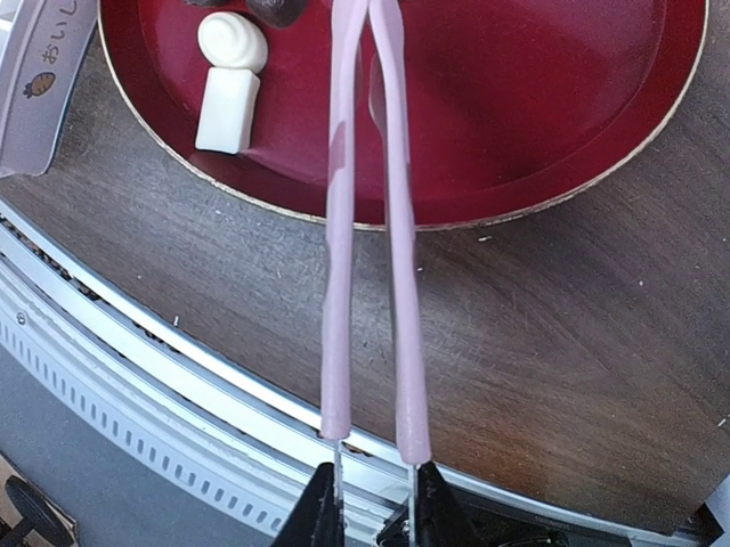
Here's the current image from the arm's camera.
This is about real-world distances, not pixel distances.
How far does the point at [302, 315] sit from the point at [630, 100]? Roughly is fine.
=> around 19cm
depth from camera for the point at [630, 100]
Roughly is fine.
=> around 14cm
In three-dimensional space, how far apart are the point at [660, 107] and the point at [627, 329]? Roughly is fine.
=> around 11cm
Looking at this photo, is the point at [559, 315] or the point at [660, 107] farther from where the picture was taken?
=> the point at [559, 315]
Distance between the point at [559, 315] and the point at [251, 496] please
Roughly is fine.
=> around 22cm
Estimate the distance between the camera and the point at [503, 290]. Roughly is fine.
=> around 17cm
